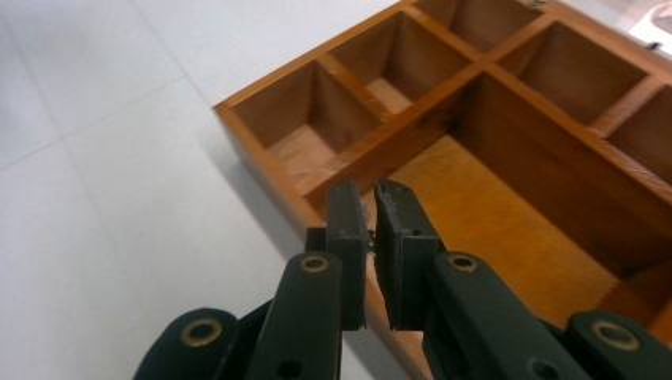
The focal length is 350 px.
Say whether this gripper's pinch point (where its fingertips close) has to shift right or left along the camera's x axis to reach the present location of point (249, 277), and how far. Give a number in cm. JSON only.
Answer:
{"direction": "left", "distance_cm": 5.5}

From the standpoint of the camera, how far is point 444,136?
218mm

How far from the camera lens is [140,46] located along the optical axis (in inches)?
10.48

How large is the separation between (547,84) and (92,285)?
296mm

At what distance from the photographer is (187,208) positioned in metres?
0.204

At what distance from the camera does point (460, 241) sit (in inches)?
7.36

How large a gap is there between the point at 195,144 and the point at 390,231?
0.182 metres

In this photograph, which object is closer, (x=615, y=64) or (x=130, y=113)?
(x=615, y=64)

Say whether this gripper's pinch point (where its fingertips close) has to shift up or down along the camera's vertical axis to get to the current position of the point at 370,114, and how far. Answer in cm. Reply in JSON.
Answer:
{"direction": "up", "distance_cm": 4.4}

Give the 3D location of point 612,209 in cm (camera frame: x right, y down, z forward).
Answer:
(13.3, 1.0, 16.4)

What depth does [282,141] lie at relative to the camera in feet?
0.718

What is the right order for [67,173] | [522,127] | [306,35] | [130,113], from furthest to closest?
[306,35]
[130,113]
[67,173]
[522,127]

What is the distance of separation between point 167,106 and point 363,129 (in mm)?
145

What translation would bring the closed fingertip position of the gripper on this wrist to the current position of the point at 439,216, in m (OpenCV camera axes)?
(0.050, 0.008, 0.081)

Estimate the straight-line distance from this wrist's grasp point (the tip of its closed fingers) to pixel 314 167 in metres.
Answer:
0.103

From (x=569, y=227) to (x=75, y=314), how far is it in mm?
268

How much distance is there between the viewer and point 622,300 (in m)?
0.161

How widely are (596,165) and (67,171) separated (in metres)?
0.297

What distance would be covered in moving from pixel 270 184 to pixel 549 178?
0.479 ft

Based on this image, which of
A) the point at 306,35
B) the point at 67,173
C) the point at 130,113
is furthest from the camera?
the point at 306,35

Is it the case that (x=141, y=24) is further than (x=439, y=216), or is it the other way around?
(x=141, y=24)

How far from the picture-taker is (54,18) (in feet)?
0.926

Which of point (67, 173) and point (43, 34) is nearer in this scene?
point (67, 173)

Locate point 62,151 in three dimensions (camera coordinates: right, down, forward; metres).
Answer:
(-0.179, -0.025, 0.224)

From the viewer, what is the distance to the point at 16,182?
0.214 m

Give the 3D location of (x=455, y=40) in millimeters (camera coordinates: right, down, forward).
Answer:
(66, -82, 189)

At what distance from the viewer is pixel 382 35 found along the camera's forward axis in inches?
8.19
